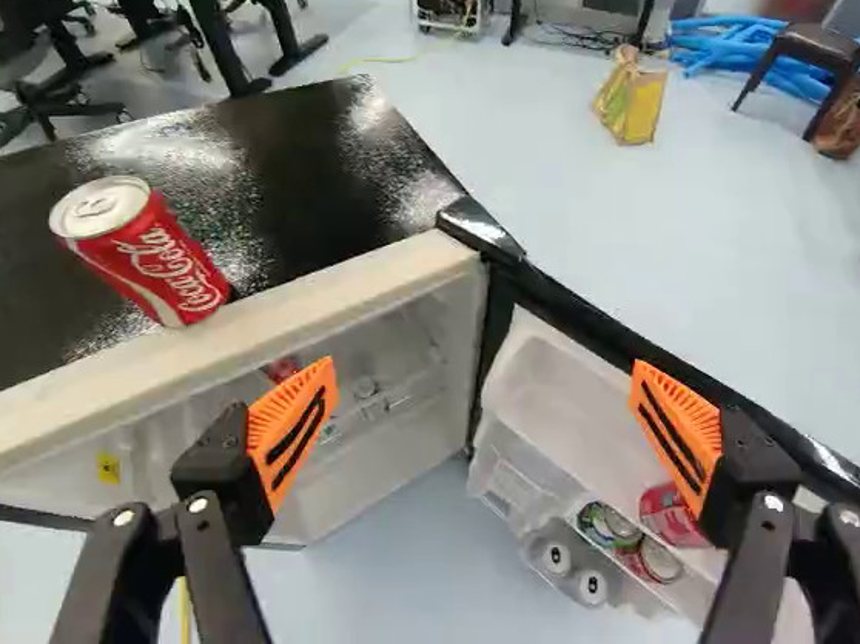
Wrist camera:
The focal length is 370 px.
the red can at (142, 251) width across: 6.4 centimeters
